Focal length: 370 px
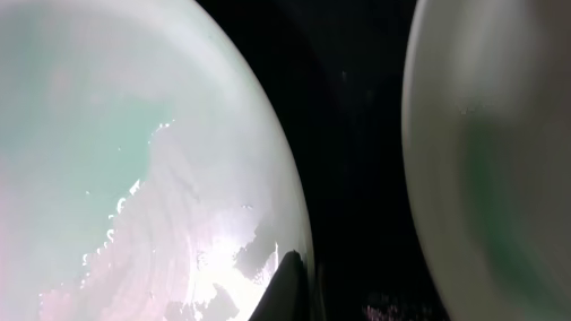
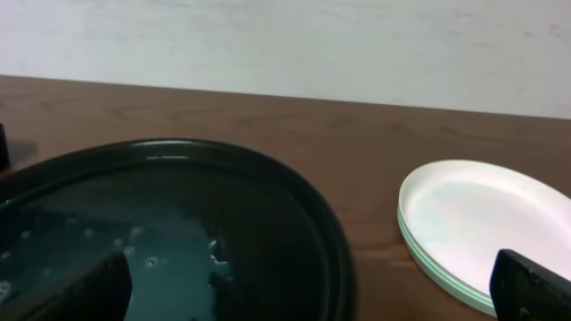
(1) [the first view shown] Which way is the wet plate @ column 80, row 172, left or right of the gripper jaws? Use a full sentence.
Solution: To reach the wet plate @ column 80, row 172, the hand has to go left.
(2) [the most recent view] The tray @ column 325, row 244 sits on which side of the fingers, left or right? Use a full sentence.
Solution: With the gripper as reference, the tray @ column 325, row 244 sits to the right.
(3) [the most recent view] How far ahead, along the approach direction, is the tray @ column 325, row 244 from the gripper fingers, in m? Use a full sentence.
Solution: The forward distance from the fingertips along the approach axis to the tray @ column 325, row 244 is 0.189 meters.
